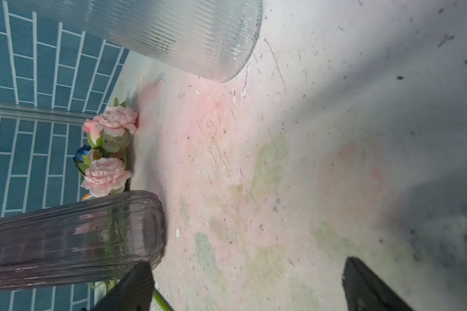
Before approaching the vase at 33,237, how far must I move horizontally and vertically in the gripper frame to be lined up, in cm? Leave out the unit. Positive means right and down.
(-22.4, 11.3)
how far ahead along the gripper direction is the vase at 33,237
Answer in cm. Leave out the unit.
11.2
